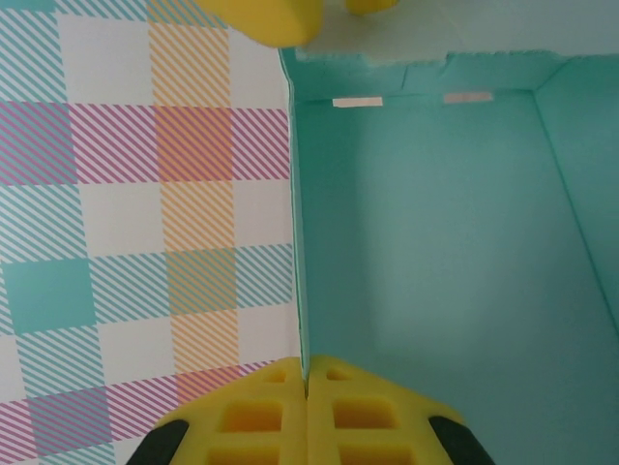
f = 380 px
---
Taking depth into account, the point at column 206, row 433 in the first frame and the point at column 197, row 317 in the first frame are 47.5 cm apart.
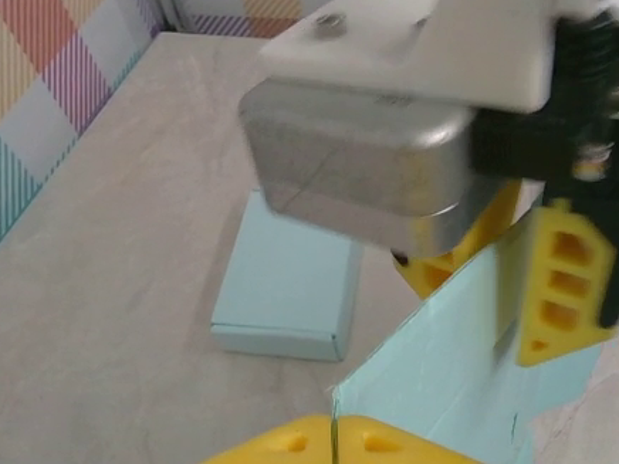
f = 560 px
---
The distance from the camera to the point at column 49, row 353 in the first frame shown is 46.5 cm.
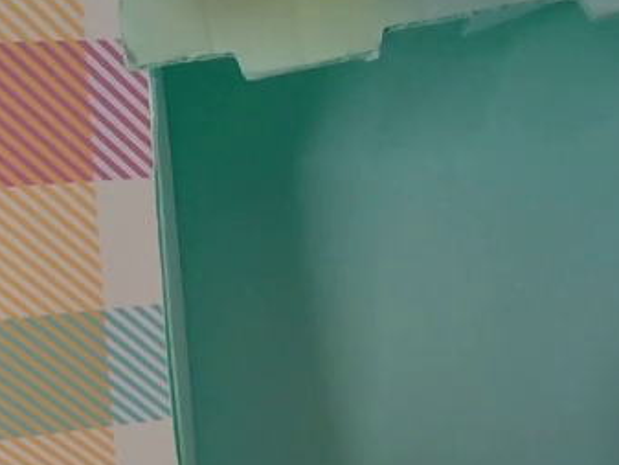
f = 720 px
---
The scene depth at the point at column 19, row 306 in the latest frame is 45.7 cm.
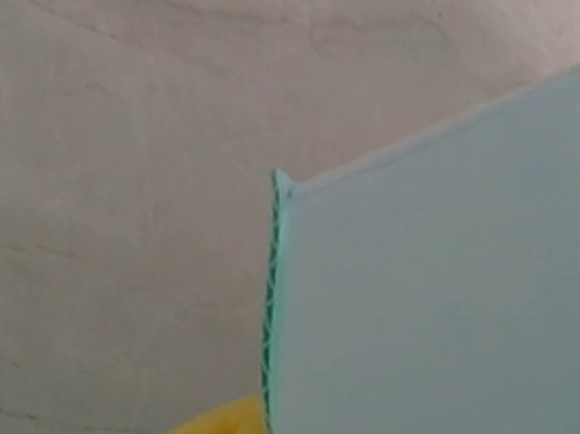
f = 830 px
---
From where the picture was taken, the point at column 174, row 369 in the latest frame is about 19.9 cm away.
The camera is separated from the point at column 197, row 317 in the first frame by 51.0 cm.
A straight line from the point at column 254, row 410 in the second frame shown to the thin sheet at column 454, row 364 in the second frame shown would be 32.8 cm long.
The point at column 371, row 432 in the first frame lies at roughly 6.1 cm from the camera.
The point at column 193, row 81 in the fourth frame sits 21.7 cm from the camera.
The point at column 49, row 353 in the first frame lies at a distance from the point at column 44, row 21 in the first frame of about 37.7 cm.
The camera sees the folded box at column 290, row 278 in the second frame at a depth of 46.6 cm.
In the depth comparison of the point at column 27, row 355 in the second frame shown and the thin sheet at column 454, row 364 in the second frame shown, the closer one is the thin sheet at column 454, row 364 in the second frame shown.
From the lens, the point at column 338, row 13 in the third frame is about 10.4 cm away.
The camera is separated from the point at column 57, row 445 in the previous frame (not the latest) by 48.2 cm.
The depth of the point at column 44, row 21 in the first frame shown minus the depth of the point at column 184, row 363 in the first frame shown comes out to -13.3 cm.
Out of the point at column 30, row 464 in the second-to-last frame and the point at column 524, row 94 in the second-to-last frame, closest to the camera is the point at column 524, row 94 in the second-to-last frame.
